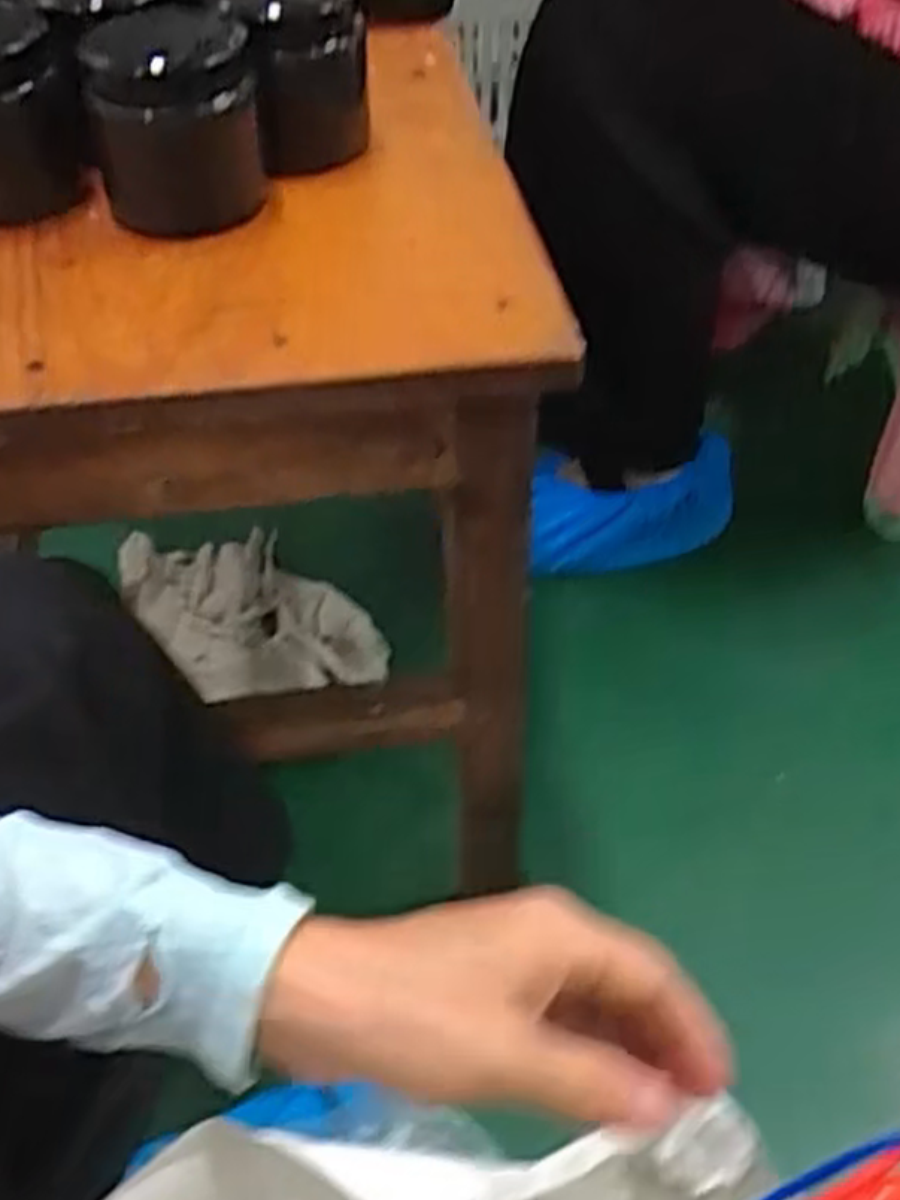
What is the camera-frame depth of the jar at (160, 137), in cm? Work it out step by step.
Opposite edges: (172, 6), (172, 239)
True span parallel to the image plane: about 9.5 cm
Apparent span = 239 - 6 = 233 px
Focal length: about 1100 px
Depth = focal length * true span / apparent span = 1100 * 9.5 / 233 = 44.8 cm
